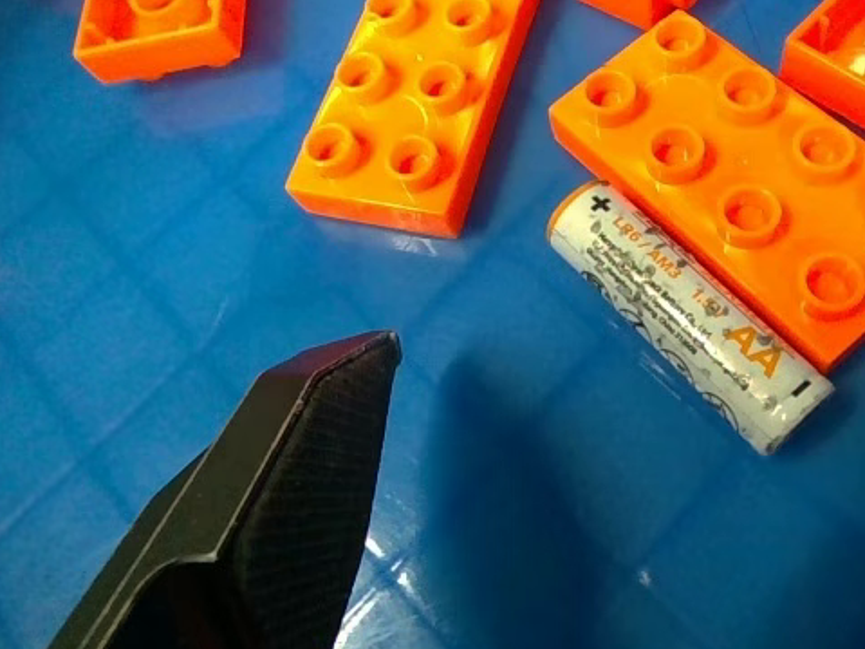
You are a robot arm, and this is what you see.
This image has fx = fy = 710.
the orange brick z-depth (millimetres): 109
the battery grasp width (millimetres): 13
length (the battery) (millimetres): 47
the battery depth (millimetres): 102
